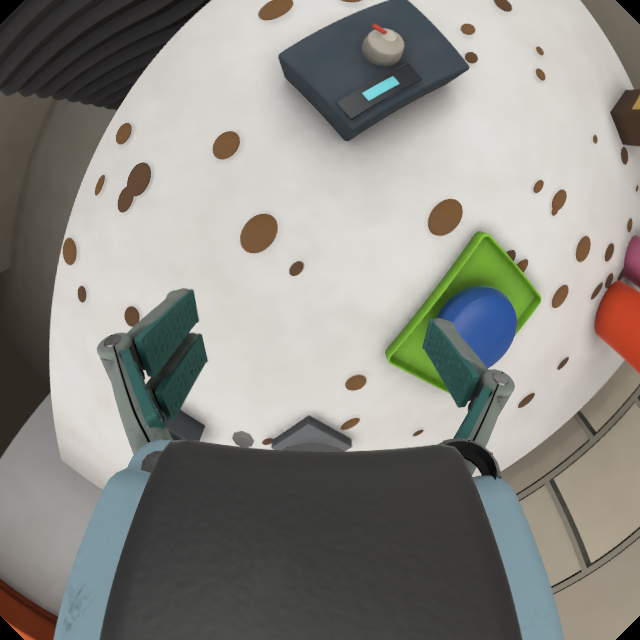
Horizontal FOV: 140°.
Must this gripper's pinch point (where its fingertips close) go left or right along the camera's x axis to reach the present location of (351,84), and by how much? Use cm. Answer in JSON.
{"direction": "right", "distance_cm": 2.6}

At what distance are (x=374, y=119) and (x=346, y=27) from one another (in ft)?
0.28

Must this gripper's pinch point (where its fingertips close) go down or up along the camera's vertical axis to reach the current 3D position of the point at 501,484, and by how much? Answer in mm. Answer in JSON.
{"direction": "down", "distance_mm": 26}

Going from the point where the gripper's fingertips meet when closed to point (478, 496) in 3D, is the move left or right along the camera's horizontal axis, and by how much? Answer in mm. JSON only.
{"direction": "right", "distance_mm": 18}

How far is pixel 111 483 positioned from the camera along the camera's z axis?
0.03 metres

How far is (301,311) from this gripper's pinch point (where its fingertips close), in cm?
14.7

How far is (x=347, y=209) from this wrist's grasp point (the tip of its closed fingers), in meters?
0.15

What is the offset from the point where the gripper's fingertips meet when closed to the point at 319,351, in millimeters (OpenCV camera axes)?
(3, 31, 170)

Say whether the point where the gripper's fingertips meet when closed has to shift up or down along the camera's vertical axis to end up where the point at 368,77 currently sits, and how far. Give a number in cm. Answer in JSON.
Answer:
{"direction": "up", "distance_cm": 18.2}

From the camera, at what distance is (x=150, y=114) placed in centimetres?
16.9

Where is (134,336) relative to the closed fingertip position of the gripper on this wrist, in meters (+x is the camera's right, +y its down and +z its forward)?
(-0.068, 0.001, -0.050)

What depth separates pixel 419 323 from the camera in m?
0.28

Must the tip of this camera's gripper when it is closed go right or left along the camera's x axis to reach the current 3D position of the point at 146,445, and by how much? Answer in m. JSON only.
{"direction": "left", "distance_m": 0.033}

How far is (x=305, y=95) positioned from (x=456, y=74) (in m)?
0.13

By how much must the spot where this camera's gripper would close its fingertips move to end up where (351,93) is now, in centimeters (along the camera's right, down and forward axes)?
(2.6, -16.6, 0.4)

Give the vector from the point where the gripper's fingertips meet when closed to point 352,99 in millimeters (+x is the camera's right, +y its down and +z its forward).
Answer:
(26, -161, 6)

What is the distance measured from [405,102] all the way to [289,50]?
0.10m

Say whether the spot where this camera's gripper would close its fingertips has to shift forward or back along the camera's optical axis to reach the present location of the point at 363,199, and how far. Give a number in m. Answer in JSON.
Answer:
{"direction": "forward", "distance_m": 0.090}

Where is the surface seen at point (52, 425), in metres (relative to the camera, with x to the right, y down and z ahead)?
(-1.343, 0.530, 0.744)

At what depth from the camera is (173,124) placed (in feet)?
0.59
